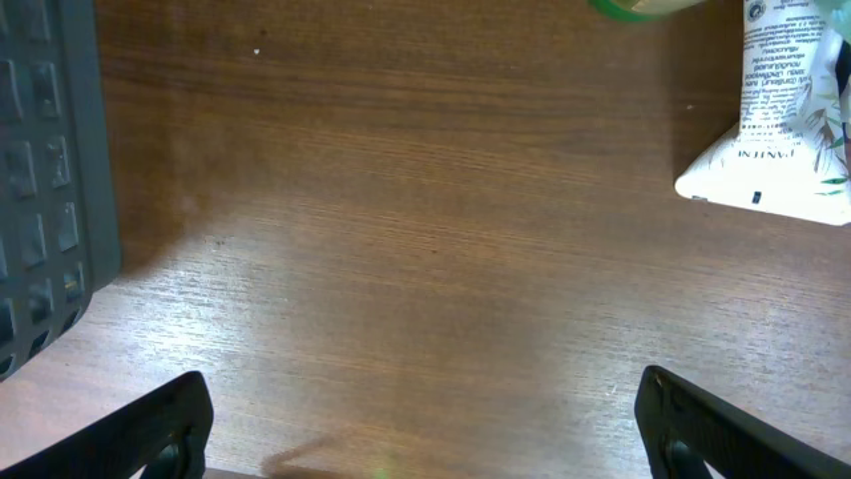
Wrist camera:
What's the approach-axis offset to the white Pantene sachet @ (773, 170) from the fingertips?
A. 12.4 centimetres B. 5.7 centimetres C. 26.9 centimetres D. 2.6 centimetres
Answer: A. 12.4 centimetres
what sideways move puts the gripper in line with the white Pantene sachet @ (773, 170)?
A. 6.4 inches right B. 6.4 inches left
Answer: A. 6.4 inches right
